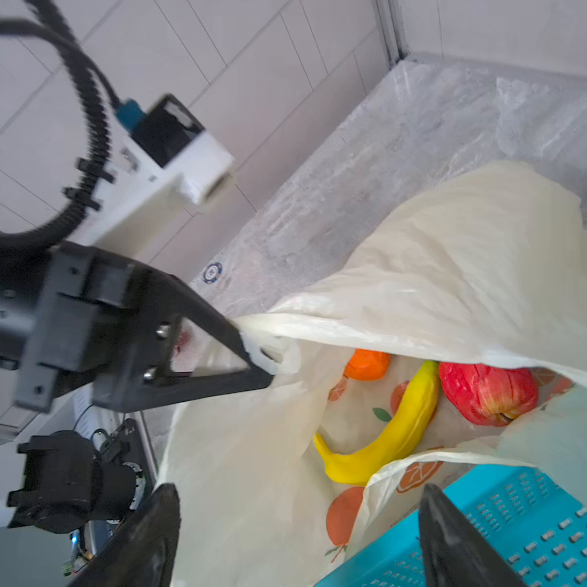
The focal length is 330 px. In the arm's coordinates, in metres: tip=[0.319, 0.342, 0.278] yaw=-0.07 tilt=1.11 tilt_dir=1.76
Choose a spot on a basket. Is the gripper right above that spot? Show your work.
Basket: at (536, 524)
Spot straight below the gripper: (428, 526)
Gap right in the image ≈ 0.080 m
Gap up in the image ≈ 0.001 m
Image right, in the arm's axes = (cos(yaw), sin(yaw)) = (cos(-0.07), sin(-0.07)) = (0.998, -0.070)
Image up, in the arm's axes = (-sin(yaw), cos(yaw)) = (0.070, 0.998)
Move = gap right × image right + gap up × image up = 0.080 × (0.998, -0.070) + 0.001 × (0.070, 0.998) = (0.080, -0.005) m
New position = tip + move = (0.319, 0.342) + (0.080, -0.005) = (0.399, 0.337) m
Distance to move = √(0.080² + (-0.005)²) = 0.080 m
Lined up (within 0.02 m)? 0.080 ≥ 0.02, so no
